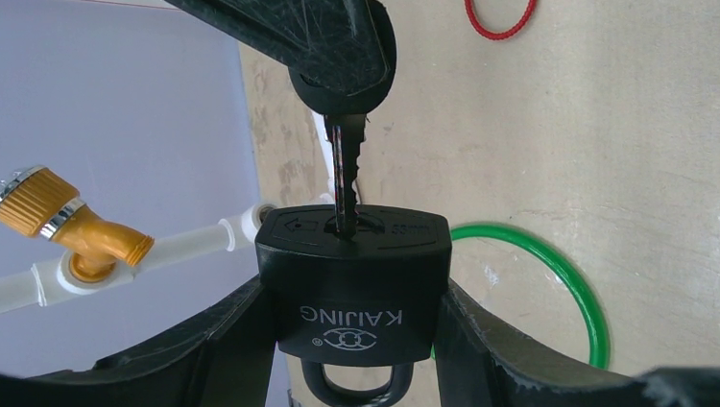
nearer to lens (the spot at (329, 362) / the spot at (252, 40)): The spot at (252, 40).
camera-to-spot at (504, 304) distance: 0.385 metres.
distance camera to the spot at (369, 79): 0.097 metres.
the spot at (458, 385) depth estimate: 0.094 metres.
